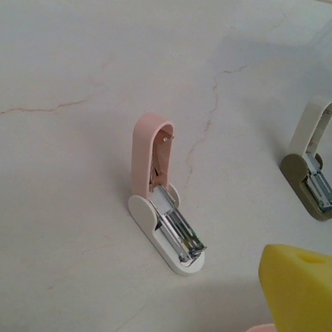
Q1. Is the opened pink stapler located at 164,211 to the gripper's left or to its right?
a) left
b) right
A1. b) right

Q2. what's the forward distance to the opened pink stapler located at 164,211 from the fingertips along the gripper's axis
a) 26.1 centimeters
b) 9.3 centimeters
c) 18.5 centimeters
d) 13.1 centimeters
A2. b) 9.3 centimeters

